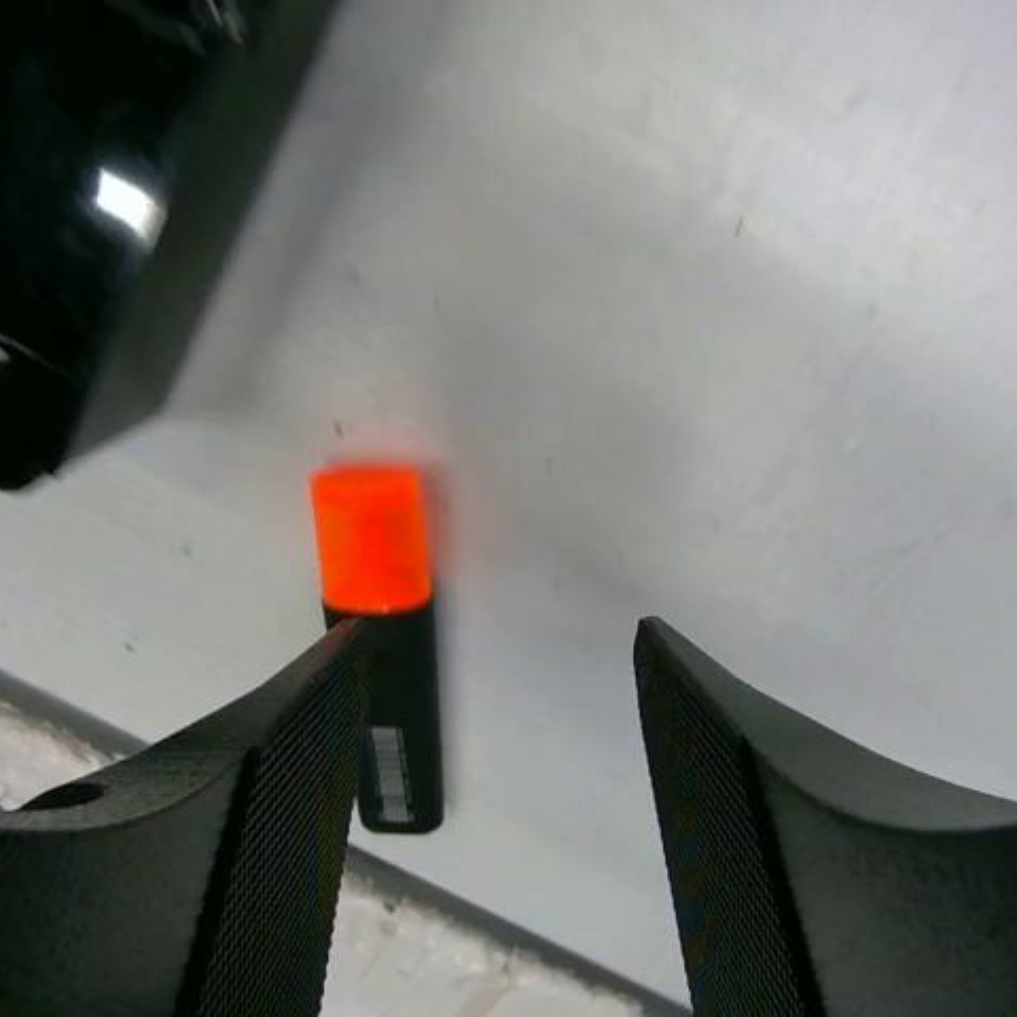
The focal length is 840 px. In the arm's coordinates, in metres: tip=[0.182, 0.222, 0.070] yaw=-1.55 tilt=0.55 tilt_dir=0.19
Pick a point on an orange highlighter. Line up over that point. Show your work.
Orange highlighter: at (369, 507)
Spot straight below the gripper: (530, 515)
Gap right in the picture ≈ -0.036 m
Gap up in the picture ≈ 0.006 m
Picture right, in the arm's axes = (cos(yaw), sin(yaw)) = (cos(-1.55), sin(-1.55)) = (0.021, -1.000)
Picture up, in the arm's axes = (-sin(yaw), cos(yaw)) = (1.000, 0.021)
Move = gap right × picture right + gap up × picture up = -0.036 × (0.021, -1.000) + 0.006 × (1.000, 0.021) = (0.005, 0.036) m
Goal = tip + move = (0.182, 0.222) + (0.005, 0.036) = (0.187, 0.258) m
Length of the move = √(0.005² + 0.036²) = 0.036 m
Already lined up (within 0.02 m)? 0.036 ≥ 0.02, so no
